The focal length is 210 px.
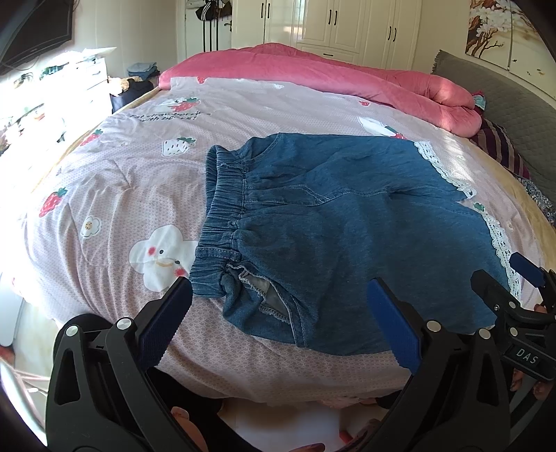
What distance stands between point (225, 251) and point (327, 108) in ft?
1.694

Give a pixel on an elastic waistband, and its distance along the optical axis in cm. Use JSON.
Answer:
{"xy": [222, 223], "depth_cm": 20.3}

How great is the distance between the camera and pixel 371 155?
0.352 metres

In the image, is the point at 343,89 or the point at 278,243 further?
the point at 343,89

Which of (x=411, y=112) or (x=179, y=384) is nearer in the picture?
(x=179, y=384)

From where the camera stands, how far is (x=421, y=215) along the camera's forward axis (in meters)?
0.251

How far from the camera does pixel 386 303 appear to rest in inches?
3.33

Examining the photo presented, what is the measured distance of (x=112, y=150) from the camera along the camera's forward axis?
32.5 cm

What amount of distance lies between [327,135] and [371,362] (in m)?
0.379

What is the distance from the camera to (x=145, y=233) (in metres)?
0.212

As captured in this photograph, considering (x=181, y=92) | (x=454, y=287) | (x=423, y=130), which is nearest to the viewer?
(x=454, y=287)

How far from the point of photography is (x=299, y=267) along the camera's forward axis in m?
0.174

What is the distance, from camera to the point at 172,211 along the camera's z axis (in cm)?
23.1

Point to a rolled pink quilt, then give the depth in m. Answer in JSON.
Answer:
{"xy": [348, 80], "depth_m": 0.628}

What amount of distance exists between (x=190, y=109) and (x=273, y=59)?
446mm

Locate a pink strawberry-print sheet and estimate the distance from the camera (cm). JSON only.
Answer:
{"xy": [115, 195], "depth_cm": 24.6}

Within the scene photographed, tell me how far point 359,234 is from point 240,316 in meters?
0.144

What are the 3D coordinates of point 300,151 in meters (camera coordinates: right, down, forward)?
(0.036, -0.110, 0.319)

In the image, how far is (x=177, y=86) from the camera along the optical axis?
675 mm

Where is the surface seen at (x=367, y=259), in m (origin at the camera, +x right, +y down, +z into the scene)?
(0.088, 0.036, 0.194)
